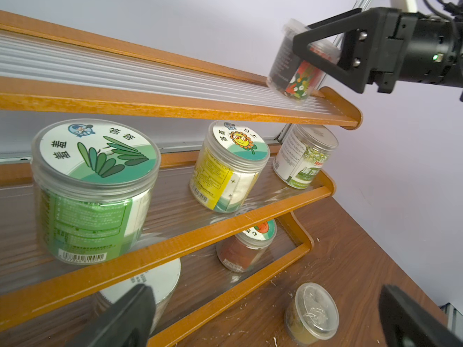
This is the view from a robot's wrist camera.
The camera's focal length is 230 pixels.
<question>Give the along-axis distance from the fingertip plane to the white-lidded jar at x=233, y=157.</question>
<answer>6.8 in.</answer>
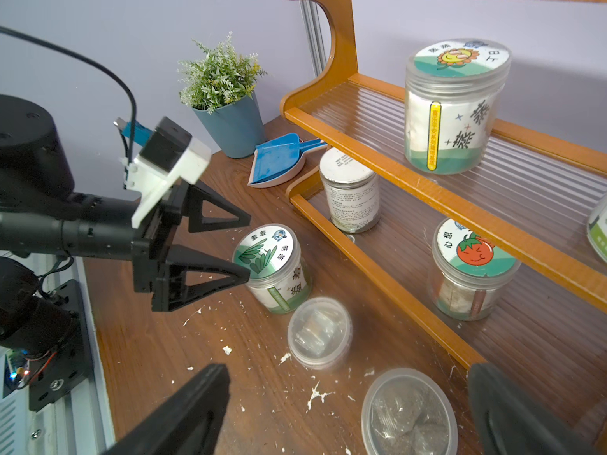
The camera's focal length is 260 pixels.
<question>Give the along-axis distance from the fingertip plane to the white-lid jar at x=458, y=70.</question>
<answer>7.1 in.</answer>
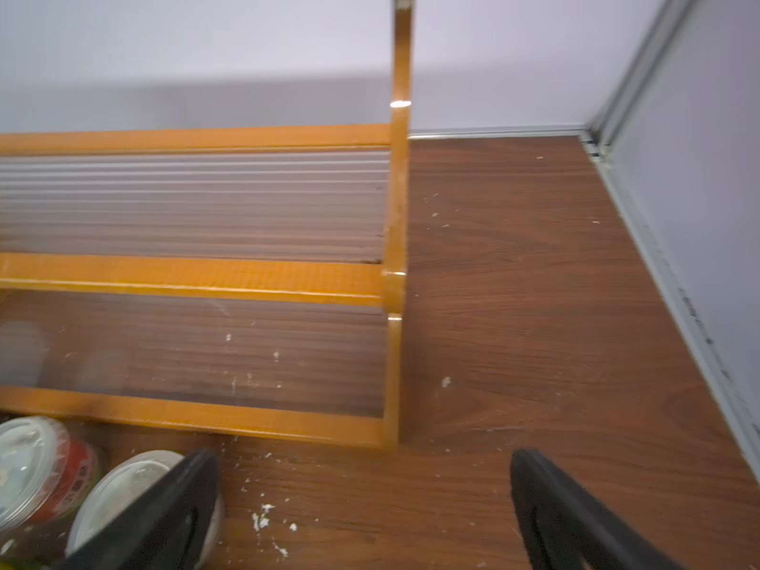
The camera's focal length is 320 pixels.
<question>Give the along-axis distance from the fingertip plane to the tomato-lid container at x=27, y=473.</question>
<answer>3.2 in.</answer>
